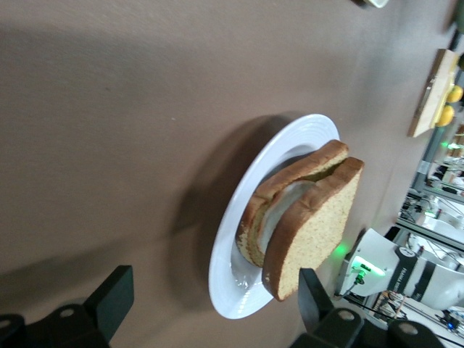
<question>Could you estimate how far the slice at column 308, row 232 is from the gripper's fingertips in each direction? Please give signed x, y, z in mm, where the axes are x forward, y left, z up.</question>
<answer>(72, -73, 16)</answer>
